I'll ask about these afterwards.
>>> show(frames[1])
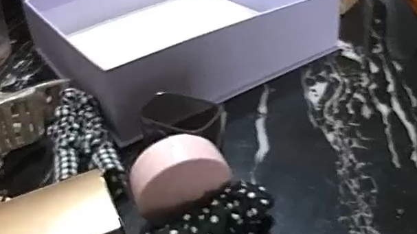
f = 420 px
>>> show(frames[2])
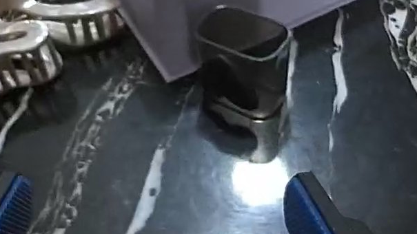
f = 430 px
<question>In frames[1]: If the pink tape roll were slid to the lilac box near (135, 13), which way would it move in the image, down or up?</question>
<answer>up</answer>
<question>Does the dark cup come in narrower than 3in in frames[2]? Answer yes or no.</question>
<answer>yes</answer>
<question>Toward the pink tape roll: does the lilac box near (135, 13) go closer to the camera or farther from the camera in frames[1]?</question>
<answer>closer</answer>
